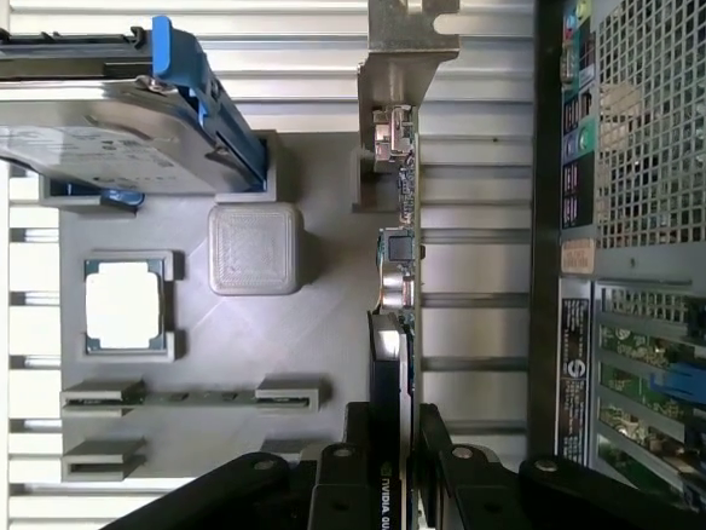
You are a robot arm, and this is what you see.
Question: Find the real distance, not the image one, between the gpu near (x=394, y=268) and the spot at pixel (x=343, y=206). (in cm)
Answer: 13.2 cm

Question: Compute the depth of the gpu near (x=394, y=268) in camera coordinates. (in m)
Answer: Somewhere near 0.160 m.

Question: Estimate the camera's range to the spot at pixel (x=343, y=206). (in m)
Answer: Maybe 0.285 m.

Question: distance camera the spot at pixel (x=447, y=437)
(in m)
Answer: Close to 0.130 m.

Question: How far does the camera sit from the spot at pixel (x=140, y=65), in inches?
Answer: The spot at pixel (x=140, y=65) sits about 5.4 in away.

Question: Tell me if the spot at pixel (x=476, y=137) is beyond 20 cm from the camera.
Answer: Yes

